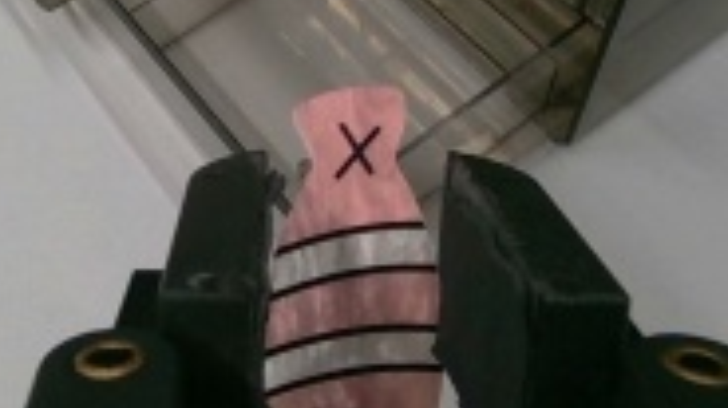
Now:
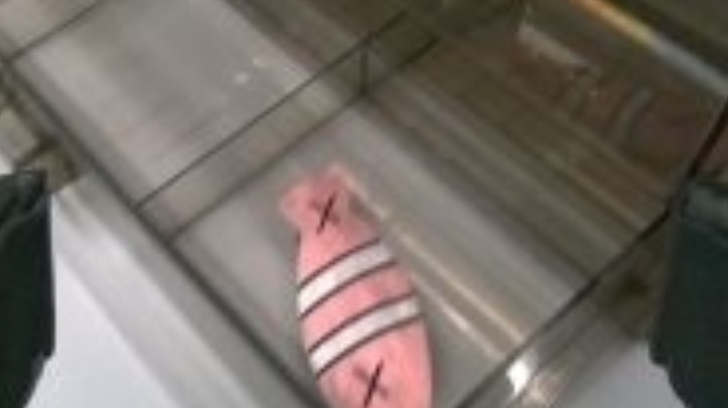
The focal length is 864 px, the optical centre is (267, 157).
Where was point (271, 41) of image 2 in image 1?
out of view
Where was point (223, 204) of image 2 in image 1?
[213, 20]
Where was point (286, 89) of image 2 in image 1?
out of view
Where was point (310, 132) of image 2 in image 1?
out of view
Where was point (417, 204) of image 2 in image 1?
[382, 25]
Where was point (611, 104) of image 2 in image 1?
out of view
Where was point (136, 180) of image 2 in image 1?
[138, 0]
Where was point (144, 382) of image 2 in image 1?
[133, 164]
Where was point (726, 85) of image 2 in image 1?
out of view
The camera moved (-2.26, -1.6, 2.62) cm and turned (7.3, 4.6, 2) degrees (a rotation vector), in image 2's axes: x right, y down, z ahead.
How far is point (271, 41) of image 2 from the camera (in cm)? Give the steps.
In image 1: out of view, so can't triangulate
Estimated depth ≈ 21.9 cm
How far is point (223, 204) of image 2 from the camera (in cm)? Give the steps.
In image 1: (213, 20)
Lens distortion: small
Corrected for the turn = (213, 20) rotated by (-7.3, -4.6, -2) degrees = (141, 134)
Disparity in x = 141 - 223 = -82 px
Pixels from centre = 141 - 267 = -126 px
Depth = (focal length · move right - pixels from centre · move ahead) / disparity = (864 · (-2.26) - (-126) · 2.62) / (-82) = (-1952.64 - (-330.12)) / (-82) = -1622.52 / (-82) = 19.8 cm
